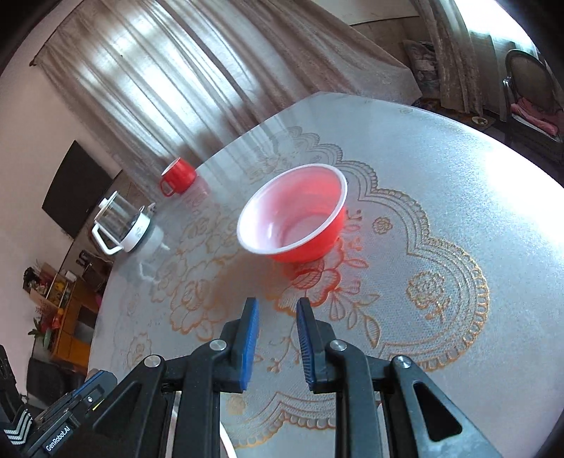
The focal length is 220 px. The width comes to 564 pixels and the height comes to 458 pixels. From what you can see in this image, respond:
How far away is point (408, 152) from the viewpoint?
230 millimetres

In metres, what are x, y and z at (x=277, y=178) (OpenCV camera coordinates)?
(0.001, -0.076, 0.237)

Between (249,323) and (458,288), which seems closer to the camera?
(249,323)

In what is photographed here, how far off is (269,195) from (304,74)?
4.851 feet

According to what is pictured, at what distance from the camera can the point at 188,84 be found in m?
1.165

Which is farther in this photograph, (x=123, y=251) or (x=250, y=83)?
(x=250, y=83)

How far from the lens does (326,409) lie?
0.402ft

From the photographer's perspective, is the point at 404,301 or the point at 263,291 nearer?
the point at 404,301

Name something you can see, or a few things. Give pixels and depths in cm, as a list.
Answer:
- red bowl [293, 217]: 25.0 cm

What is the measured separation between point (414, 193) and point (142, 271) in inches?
20.76

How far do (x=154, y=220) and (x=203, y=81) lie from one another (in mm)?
1282

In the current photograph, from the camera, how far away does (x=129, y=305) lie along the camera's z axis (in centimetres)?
37.7

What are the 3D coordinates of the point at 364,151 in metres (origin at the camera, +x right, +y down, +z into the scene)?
(0.127, -0.138, 0.276)

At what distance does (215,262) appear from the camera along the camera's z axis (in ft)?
0.966

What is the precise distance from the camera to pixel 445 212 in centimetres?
16.0

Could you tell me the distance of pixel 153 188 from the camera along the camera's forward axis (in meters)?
1.629

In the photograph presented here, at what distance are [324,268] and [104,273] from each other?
2656 millimetres

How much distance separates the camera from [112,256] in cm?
186.7
